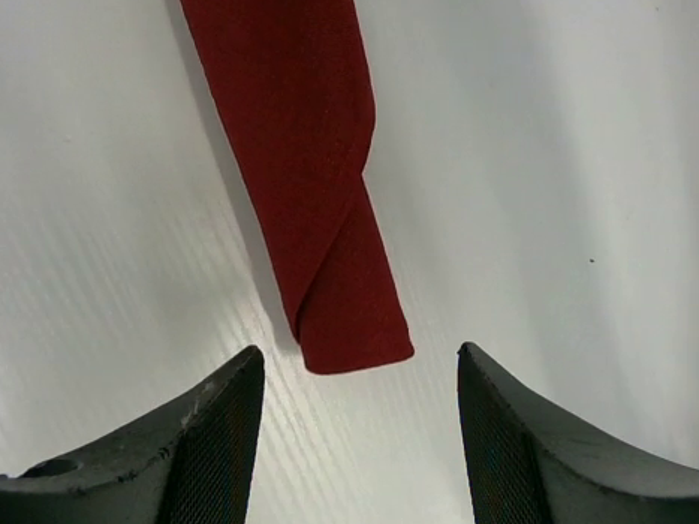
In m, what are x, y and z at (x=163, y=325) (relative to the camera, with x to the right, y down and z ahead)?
(-0.071, 0.024, 0.224)

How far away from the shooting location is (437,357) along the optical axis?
0.28 meters

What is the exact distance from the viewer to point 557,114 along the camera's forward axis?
30.1 centimetres

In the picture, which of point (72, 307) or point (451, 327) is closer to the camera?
point (72, 307)

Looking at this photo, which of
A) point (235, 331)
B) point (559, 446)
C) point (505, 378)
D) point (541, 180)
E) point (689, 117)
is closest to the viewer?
point (559, 446)

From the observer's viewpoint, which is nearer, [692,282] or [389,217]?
[389,217]

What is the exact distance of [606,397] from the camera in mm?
330

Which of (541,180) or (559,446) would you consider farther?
(541,180)

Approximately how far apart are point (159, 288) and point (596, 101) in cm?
24.2

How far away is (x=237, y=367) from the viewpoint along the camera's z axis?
0.13m

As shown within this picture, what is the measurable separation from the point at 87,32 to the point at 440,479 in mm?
244

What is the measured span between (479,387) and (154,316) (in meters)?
0.14

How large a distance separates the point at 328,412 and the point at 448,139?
13.6 centimetres

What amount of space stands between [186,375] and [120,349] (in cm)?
2.7

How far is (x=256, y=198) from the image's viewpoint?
21.7 centimetres

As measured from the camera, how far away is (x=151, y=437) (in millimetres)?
89

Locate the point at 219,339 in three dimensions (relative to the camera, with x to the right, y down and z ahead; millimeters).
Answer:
(-52, 31, 233)

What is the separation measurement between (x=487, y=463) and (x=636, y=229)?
0.27 metres

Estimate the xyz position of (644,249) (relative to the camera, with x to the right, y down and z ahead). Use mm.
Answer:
(171, -7, 335)

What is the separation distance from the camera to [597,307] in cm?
32.2

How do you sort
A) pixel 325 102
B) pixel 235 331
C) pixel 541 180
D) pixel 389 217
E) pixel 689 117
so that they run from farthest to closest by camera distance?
pixel 689 117 → pixel 541 180 → pixel 389 217 → pixel 235 331 → pixel 325 102

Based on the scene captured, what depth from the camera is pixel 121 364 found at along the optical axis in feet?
0.72

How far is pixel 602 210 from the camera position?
0.32 m
